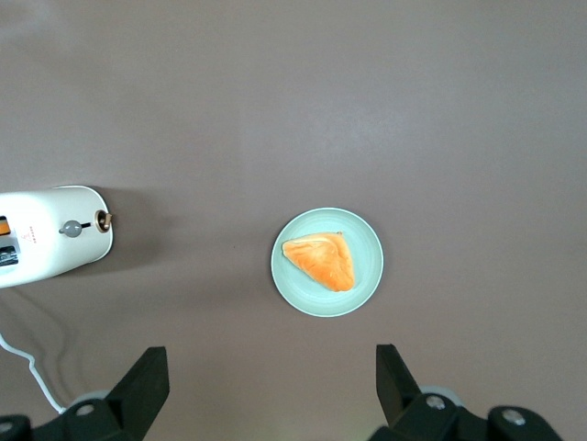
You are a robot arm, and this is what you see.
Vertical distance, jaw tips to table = 19 inches
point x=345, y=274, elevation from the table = 1 inch
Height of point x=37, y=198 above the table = 6 inches
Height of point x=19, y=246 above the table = 6 inches
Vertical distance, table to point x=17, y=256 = 6 inches
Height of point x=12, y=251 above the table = 6 inches
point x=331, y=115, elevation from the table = 0 inches
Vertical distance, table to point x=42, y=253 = 6 inches
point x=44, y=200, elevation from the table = 6 inches
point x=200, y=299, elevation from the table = 0 inches
